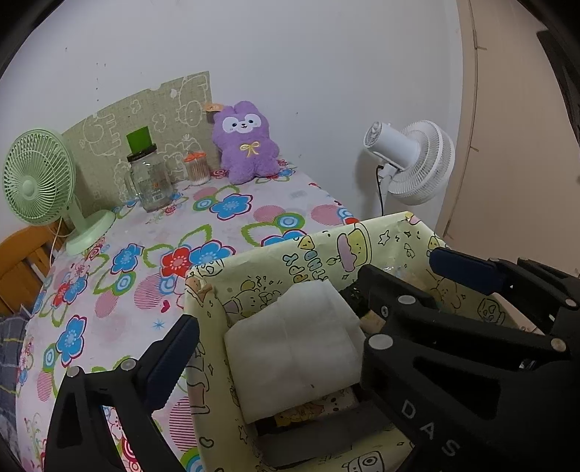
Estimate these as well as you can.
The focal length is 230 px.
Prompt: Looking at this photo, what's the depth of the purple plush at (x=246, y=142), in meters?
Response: 0.469 m or so.

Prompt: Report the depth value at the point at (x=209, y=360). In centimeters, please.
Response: 11.1 cm.

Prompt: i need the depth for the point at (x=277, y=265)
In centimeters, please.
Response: That's 16.5 cm.

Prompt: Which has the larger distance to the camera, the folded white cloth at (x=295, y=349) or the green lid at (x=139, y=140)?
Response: The green lid is the more distant one.

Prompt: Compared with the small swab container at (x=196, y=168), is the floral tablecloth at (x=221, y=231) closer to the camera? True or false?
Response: True.

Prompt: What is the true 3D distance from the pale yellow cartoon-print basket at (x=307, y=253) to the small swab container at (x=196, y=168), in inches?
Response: Best guess: 17.4 in.

